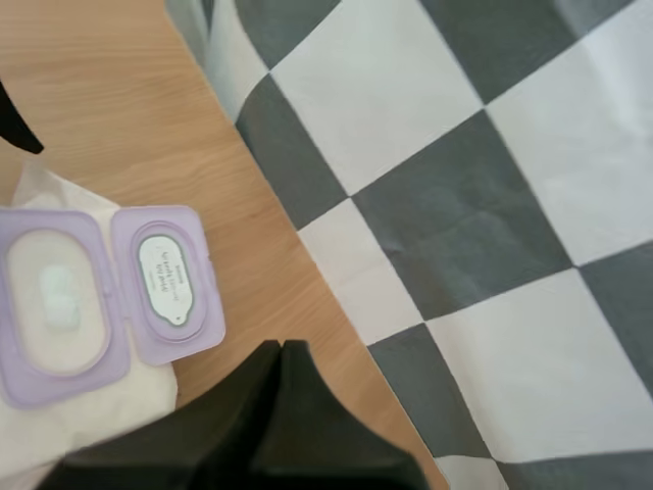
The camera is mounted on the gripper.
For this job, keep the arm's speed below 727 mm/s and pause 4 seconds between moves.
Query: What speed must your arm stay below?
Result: Your arm must stay below 727 mm/s.
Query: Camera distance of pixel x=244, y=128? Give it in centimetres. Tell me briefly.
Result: Estimated at 45.9 cm.
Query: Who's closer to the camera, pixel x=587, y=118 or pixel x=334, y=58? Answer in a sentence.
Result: Pixel x=587, y=118 is closest.
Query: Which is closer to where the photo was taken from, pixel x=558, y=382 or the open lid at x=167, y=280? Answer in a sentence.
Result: Pretty sure it's the open lid at x=167, y=280.
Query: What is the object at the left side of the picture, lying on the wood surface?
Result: A pack of wipes
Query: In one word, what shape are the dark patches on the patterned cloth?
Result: Square
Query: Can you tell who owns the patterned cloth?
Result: No, the photo can't show that
